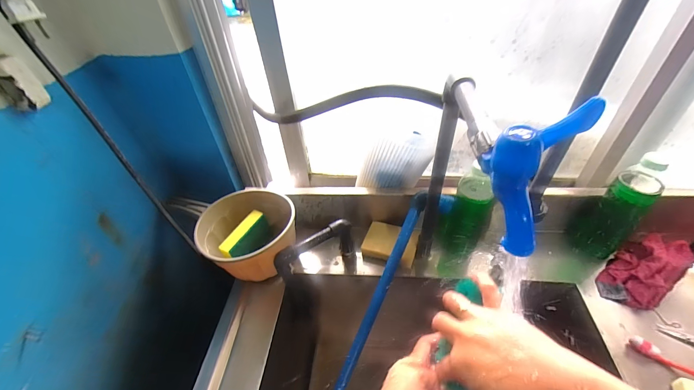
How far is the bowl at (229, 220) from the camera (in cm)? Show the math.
Edges: (193, 234), (295, 234)
Physical size ≈ 19.9 cm
Apparent size = 295 − 193 = 102 px
Focal length ≈ 310 px
Depth = focal length × physical size ÷ apparent size = 310 × 19.9 ÷ 102 = 60.5 cm
